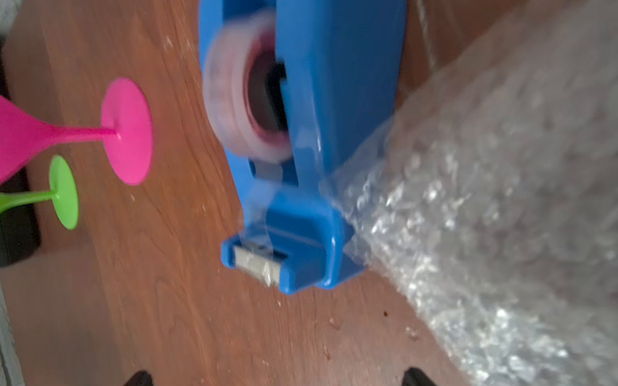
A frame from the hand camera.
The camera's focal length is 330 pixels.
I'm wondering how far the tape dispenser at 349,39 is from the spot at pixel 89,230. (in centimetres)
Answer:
About 32.3 cm, straight-line.
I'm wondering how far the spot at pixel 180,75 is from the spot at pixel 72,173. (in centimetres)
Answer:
About 20.8 cm, straight-line.
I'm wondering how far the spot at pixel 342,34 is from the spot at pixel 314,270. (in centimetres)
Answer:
About 7.4 cm, straight-line.
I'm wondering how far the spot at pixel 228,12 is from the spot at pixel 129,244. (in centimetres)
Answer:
About 22.6 cm, straight-line.
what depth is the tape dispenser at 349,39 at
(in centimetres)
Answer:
That's 10.1 cm.
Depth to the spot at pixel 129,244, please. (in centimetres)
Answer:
It's roughly 26.9 cm from the lens.
